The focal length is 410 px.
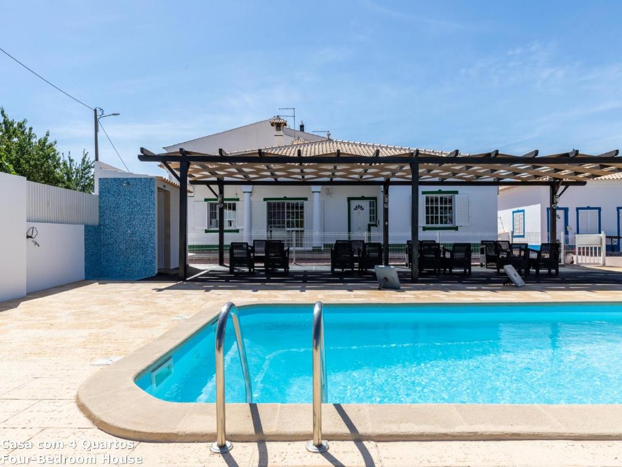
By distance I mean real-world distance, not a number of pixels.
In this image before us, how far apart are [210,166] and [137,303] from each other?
5.84 m

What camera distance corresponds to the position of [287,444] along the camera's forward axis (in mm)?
2449

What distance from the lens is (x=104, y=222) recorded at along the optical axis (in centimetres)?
1187

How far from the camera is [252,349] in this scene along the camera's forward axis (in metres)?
5.73

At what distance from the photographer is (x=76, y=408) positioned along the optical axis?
294 centimetres

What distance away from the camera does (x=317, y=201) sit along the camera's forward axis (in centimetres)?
1892

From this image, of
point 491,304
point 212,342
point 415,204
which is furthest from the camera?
point 415,204

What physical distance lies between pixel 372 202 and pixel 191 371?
622 inches

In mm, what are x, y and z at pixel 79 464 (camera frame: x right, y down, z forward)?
(-1267, 1267, 2227)

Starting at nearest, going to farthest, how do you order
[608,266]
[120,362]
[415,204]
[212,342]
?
[120,362], [212,342], [415,204], [608,266]

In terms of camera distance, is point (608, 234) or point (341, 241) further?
point (608, 234)

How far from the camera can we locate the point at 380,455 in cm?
233

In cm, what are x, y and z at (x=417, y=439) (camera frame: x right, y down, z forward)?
(66, 127, 252)

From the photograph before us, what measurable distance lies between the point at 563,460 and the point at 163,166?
14683 mm

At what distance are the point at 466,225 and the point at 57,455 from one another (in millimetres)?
18997

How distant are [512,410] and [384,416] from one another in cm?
90

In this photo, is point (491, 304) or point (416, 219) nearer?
point (491, 304)

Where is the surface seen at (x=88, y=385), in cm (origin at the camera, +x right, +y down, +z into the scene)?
(-180, 123, 328)

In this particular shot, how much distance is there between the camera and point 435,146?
17.5 m

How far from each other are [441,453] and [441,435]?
0.18 metres

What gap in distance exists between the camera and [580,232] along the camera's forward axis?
72.7 feet

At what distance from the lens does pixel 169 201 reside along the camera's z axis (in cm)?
1420

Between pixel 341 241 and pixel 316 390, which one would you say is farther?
pixel 341 241
